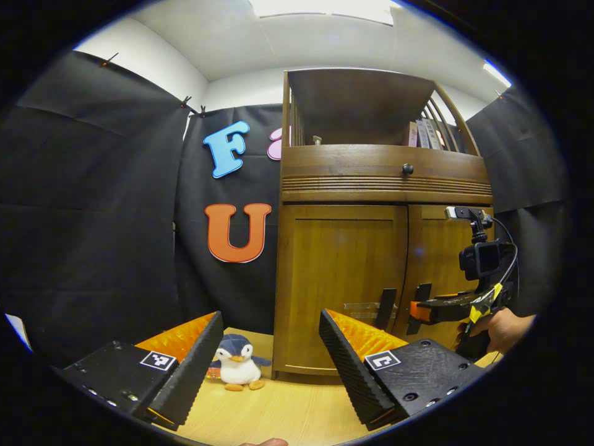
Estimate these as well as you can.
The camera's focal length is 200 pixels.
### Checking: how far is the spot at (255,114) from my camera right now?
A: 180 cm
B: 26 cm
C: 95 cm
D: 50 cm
C

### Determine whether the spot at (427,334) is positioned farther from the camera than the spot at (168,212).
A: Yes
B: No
B

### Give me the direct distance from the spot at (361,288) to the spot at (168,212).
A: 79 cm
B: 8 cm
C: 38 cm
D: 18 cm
A

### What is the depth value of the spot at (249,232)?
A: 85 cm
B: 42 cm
A

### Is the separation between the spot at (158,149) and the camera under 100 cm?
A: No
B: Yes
B

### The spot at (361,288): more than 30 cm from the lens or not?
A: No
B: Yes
B

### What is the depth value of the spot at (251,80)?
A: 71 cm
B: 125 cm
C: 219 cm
B

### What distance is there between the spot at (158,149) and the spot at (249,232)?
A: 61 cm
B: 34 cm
A

